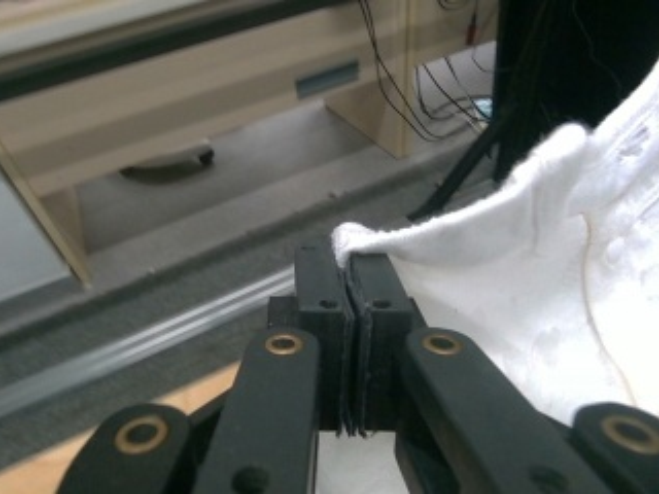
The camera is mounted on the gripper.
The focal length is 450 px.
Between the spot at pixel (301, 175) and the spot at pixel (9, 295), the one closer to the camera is the spot at pixel (9, 295).
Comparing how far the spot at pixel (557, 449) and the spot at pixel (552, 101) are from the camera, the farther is the spot at pixel (552, 101).
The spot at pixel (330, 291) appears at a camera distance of 8.8 centimetres.
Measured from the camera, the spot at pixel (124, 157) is 116.2 centimetres away.
